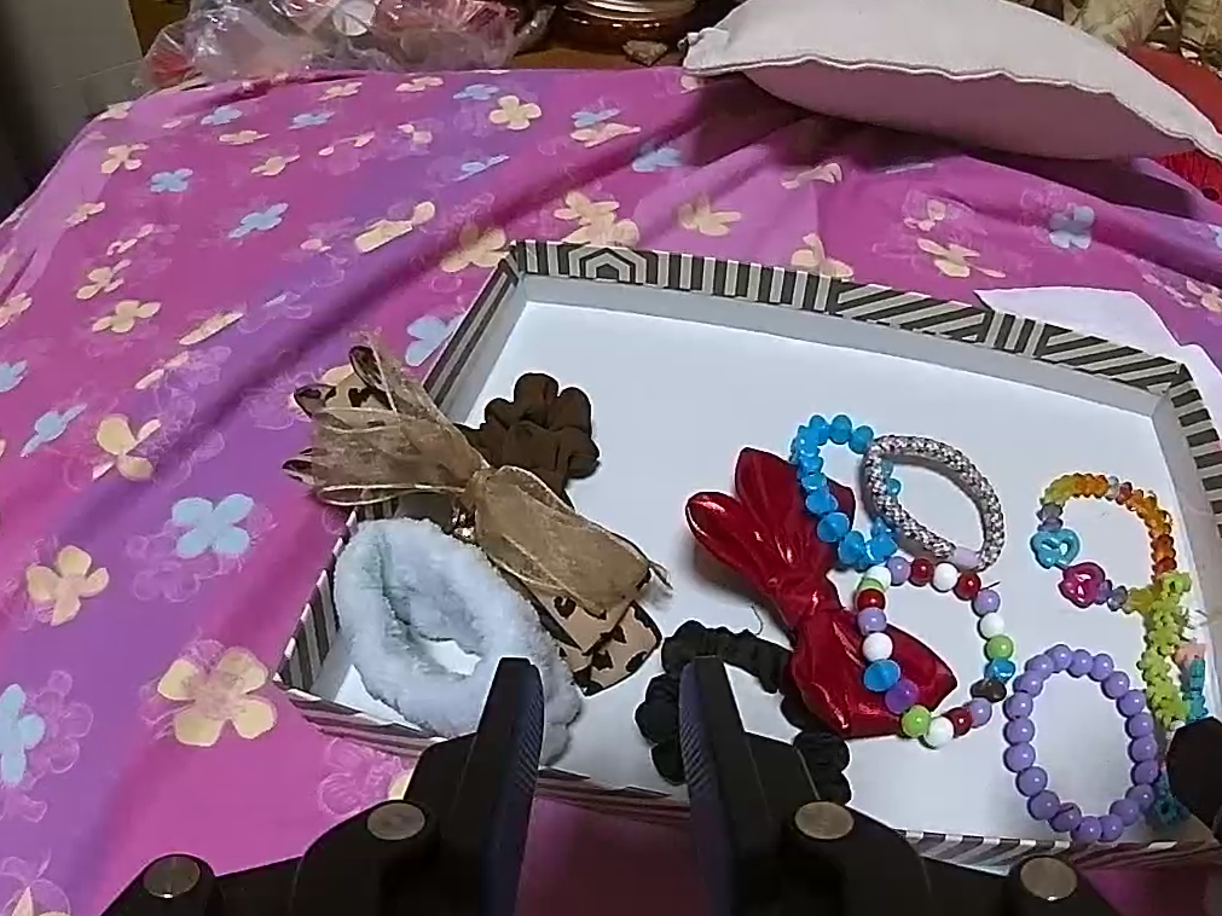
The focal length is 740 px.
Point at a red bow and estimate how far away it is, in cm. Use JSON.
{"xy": [758, 532], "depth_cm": 23.5}
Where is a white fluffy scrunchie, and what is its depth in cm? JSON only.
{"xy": [409, 586], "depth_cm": 20.7}
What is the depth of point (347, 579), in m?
0.206
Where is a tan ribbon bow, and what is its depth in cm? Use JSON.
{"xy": [369, 456], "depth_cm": 22.7}
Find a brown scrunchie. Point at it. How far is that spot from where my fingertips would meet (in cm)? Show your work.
Where the fingertips would meet: at (613, 683), depth: about 13.1 cm
Brown scrunchie: at (543, 428), depth: about 27.7 cm
Forward = object depth - fingertip depth = 27.7 - 13.1 = 14.6 cm
Right of the fingertips: about -2.7 cm
Down from the fingertips: about -5.8 cm
Distance = sqrt(forward^2 + right^2 + down^2) = sqrt(14.6^2 + (-2.7)^2 + (-5.8)^2) = 15.9 cm
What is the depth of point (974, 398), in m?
0.309
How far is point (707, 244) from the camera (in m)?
0.387
